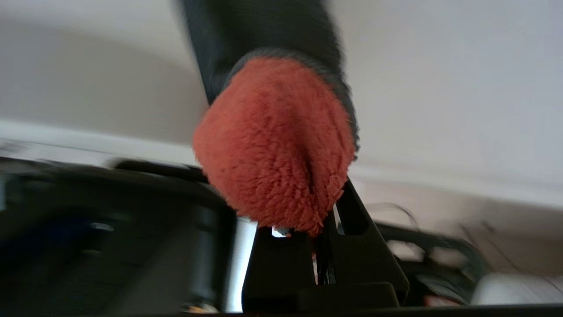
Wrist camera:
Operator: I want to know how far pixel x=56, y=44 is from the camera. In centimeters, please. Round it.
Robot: 27
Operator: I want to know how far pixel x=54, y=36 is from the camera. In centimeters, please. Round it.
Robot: 27
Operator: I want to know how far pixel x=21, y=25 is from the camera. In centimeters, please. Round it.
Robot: 27
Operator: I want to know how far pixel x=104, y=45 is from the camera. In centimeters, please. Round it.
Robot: 26
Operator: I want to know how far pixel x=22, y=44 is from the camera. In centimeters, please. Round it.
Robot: 27
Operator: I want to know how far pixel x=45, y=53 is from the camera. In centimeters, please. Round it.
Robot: 27
